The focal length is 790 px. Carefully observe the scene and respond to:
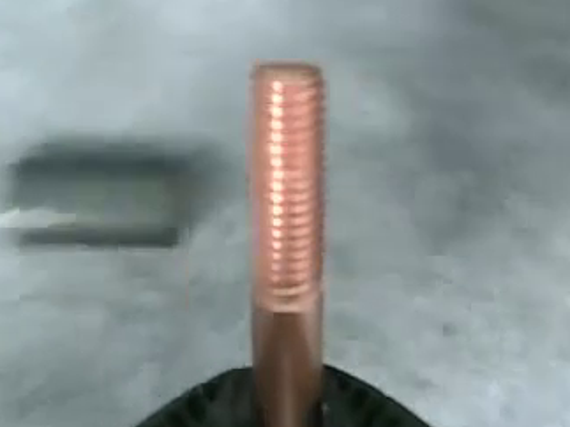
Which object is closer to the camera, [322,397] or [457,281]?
[322,397]

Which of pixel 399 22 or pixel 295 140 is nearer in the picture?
pixel 295 140

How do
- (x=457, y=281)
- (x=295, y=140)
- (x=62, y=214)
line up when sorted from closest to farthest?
1. (x=295, y=140)
2. (x=62, y=214)
3. (x=457, y=281)

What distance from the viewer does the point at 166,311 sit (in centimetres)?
18.4

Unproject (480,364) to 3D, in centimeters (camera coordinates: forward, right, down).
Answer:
(18.7, 4.7, 3.6)

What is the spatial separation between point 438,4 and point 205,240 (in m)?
0.070

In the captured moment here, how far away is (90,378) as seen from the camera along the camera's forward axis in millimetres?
192

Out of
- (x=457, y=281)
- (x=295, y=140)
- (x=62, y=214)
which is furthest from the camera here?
(x=457, y=281)

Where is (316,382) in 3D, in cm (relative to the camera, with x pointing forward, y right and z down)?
(10.7, 0.4, 2.3)

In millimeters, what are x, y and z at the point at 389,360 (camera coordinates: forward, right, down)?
(188, 25, 35)

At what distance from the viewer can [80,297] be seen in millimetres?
184

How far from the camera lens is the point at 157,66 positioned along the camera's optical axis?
163 mm

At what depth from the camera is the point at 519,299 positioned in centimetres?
18.0

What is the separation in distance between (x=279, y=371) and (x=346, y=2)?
0.082m

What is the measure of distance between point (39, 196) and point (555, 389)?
0.413 feet

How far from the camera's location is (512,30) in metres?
0.158

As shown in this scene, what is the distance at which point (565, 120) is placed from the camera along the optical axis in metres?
0.164

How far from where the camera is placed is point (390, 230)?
175 mm

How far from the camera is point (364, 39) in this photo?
0.160 meters

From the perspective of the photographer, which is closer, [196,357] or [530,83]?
[530,83]

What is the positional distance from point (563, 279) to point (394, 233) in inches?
1.60

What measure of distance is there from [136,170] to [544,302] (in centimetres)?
9.6
